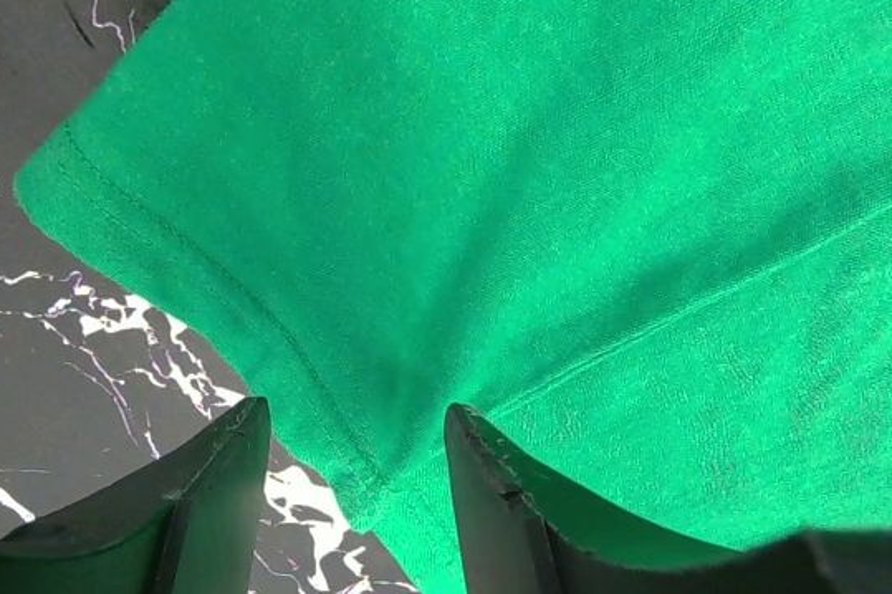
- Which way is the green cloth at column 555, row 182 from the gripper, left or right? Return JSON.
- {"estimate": "right"}
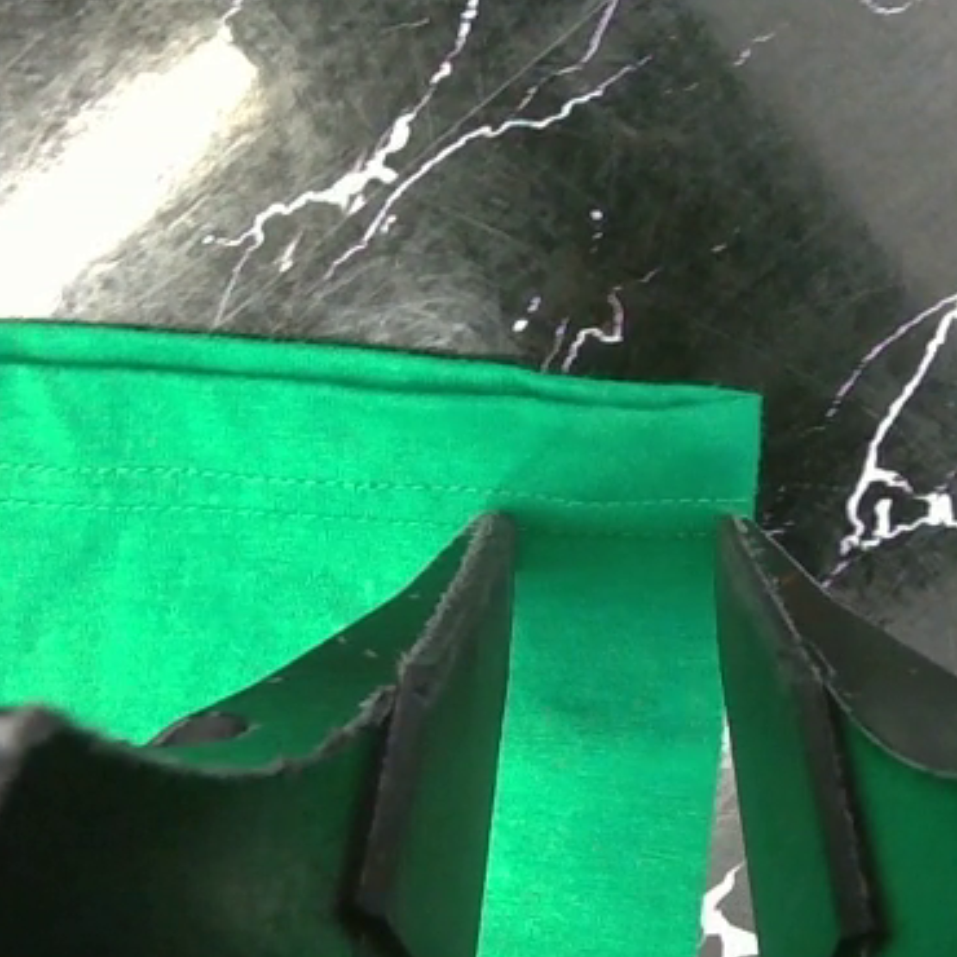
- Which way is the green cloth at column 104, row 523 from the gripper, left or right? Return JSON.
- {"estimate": "left"}
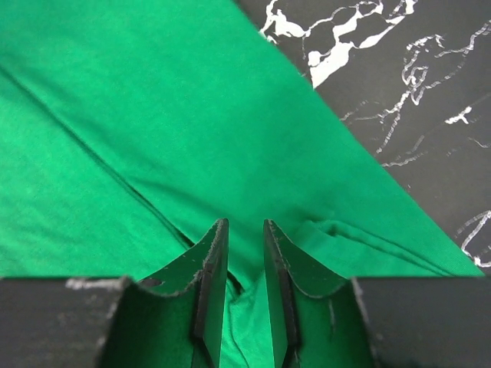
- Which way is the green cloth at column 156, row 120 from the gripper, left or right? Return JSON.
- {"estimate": "left"}
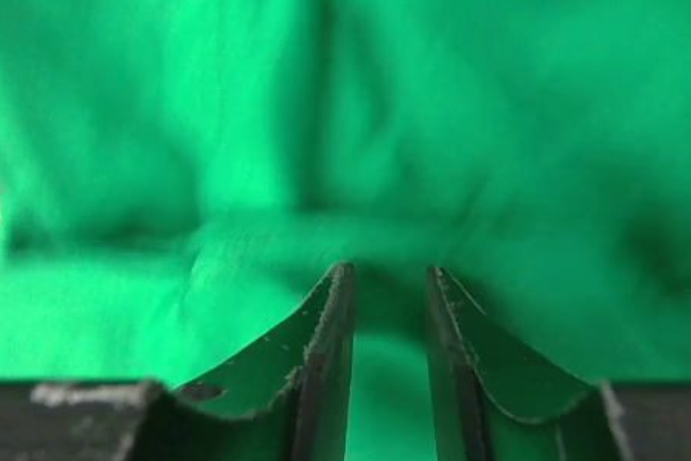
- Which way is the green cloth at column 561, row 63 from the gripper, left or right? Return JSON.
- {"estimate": "right"}
